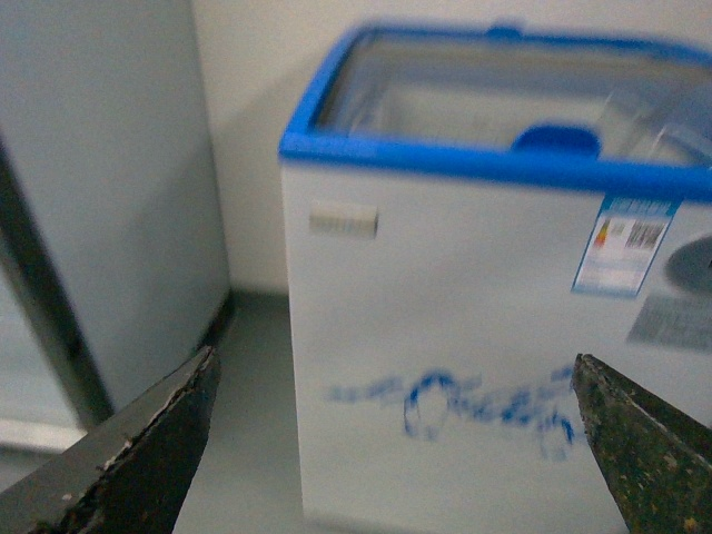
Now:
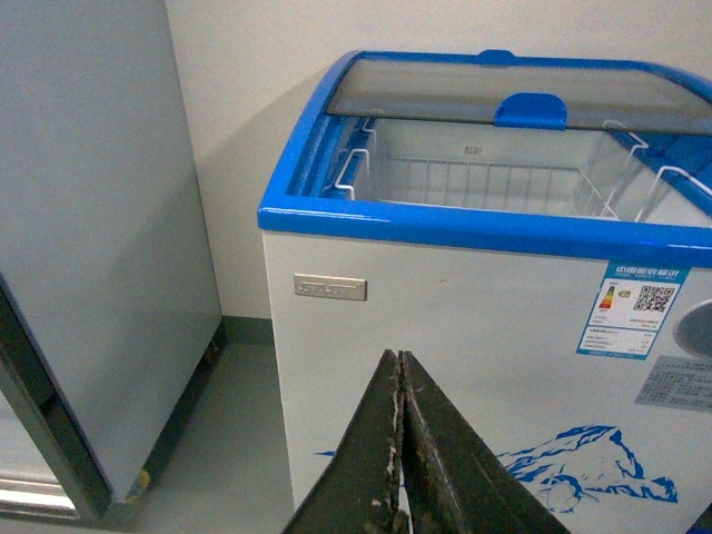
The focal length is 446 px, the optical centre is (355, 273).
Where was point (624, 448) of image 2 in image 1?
hidden
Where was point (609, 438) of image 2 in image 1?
hidden
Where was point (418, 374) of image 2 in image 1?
on the gripper
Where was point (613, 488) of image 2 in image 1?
hidden
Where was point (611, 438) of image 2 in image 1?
hidden
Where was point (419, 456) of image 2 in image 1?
on the gripper
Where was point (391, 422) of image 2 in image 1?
on the gripper
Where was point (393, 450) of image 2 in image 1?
on the gripper
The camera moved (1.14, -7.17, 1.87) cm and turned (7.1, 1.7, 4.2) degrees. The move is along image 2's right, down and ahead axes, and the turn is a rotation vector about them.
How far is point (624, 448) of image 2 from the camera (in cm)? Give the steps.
In image 1: hidden, so can't triangulate
Estimated depth ≈ 49.1 cm
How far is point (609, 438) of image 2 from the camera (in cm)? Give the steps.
In image 1: hidden, so can't triangulate
Estimated depth ≈ 48.5 cm
